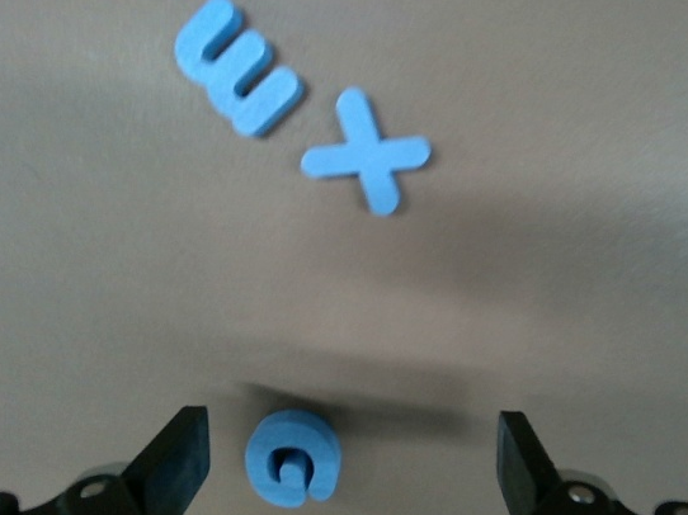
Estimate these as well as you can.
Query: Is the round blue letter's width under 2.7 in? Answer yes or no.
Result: Yes
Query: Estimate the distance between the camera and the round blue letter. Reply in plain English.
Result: That's 6.5 in.
